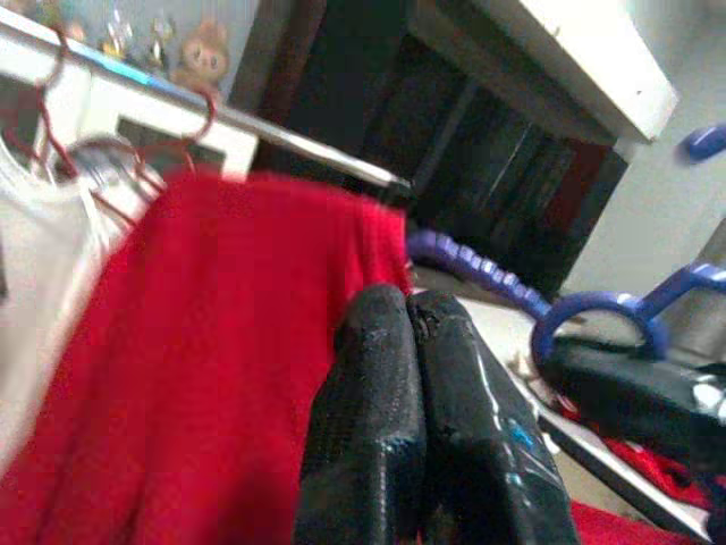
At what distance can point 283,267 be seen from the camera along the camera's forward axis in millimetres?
192

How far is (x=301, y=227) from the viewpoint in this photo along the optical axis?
0.190 meters

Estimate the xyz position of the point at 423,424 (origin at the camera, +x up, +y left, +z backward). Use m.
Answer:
(-0.020, -0.007, -0.061)

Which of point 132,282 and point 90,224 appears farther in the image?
point 90,224

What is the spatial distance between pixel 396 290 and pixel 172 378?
0.472 feet

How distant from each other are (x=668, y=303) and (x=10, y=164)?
22.33 inches

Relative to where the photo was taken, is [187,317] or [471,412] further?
[187,317]

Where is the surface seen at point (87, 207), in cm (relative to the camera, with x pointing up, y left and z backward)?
(6.1, 25.9, -42.7)

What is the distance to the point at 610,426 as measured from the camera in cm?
15.0

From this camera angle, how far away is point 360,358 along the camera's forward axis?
0.218 ft

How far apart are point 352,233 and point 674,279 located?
11.0 cm

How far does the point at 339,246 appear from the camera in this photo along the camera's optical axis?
0.604 ft

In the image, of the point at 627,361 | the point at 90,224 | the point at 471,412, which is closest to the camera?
the point at 471,412

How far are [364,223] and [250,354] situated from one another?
0.229 feet

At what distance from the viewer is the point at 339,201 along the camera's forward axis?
184mm

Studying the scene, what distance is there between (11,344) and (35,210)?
0.137m

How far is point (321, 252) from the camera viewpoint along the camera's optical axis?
0.615 feet

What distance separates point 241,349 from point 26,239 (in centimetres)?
39.6

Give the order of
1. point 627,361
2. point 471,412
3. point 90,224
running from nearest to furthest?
point 471,412
point 627,361
point 90,224

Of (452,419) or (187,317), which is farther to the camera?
(187,317)

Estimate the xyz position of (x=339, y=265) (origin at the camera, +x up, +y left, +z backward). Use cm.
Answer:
(0.3, 1.1, -18.4)

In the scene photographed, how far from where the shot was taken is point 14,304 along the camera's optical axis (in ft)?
1.505

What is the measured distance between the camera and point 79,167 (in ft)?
1.846
